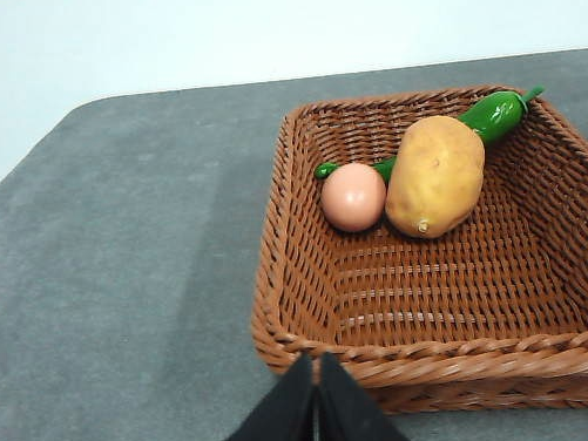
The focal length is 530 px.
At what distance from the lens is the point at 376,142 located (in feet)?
1.438

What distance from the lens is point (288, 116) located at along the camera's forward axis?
0.428m

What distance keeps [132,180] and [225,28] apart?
0.934 ft

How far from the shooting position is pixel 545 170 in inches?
13.67

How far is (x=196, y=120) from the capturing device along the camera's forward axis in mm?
626

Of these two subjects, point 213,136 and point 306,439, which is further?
point 213,136

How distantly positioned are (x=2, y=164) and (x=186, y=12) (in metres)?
0.330

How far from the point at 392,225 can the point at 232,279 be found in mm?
114

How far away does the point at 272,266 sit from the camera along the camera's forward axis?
0.826 ft

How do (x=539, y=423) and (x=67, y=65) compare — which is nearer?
(x=539, y=423)

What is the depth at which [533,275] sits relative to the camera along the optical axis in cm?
30.7

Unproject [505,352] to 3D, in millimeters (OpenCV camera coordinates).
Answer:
(77, 48, 191)

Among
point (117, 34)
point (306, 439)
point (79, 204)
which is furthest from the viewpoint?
point (117, 34)

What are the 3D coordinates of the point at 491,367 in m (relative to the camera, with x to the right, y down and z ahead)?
(0.071, 0.053, 0.187)

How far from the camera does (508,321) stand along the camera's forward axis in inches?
10.93

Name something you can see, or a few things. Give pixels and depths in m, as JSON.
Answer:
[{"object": "basket", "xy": [448, 359], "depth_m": 0.191}, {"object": "potato", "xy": [437, 175], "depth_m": 0.308}, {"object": "pink ball", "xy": [353, 197], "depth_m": 0.336}, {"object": "counter", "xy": [109, 312], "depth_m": 0.336}, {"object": "green pepper", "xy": [494, 115], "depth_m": 0.386}]

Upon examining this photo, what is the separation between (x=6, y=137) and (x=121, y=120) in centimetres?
19.8

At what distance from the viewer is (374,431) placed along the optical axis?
3.34 inches
